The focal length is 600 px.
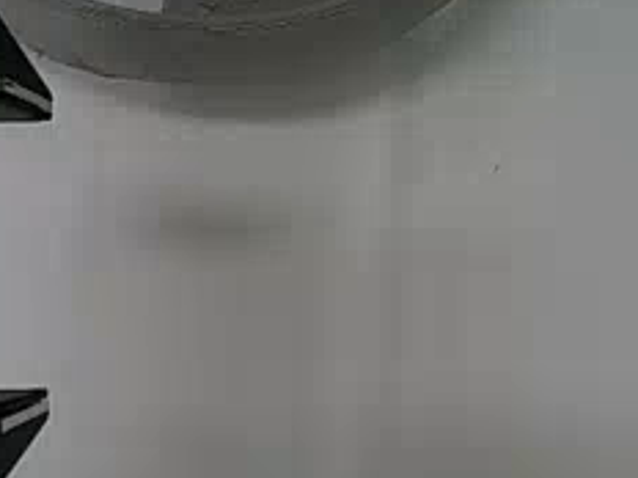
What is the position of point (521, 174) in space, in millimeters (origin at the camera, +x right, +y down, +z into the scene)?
(86, -28, 256)

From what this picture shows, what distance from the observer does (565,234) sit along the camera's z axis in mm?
255

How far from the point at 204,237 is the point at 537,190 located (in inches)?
5.57

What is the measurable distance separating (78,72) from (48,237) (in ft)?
0.22

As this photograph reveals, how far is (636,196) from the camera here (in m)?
0.26

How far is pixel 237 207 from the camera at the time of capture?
0.780ft

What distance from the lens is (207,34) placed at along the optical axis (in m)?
0.19

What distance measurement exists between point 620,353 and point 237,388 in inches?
6.34

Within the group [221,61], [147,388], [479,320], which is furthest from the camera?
[479,320]

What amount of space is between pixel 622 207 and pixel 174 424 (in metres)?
0.21

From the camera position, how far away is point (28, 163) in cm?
22.9

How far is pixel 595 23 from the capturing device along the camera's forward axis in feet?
0.89

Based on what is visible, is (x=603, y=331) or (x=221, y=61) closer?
(x=221, y=61)

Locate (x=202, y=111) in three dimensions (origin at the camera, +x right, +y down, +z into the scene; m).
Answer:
(-0.047, -0.052, 0.241)

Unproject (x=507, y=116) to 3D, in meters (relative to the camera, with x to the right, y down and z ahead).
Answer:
(0.081, -0.053, 0.259)

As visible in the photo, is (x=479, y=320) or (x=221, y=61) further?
(x=479, y=320)

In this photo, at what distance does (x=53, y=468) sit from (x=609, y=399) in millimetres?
224

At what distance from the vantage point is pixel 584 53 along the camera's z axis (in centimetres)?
26.8

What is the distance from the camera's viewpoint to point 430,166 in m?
0.25

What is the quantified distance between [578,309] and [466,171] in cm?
7.5

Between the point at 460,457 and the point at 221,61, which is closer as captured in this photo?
the point at 221,61

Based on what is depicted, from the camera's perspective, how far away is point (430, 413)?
0.24 meters

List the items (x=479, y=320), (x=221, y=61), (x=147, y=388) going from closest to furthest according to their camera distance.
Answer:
(x=221, y=61) < (x=147, y=388) < (x=479, y=320)
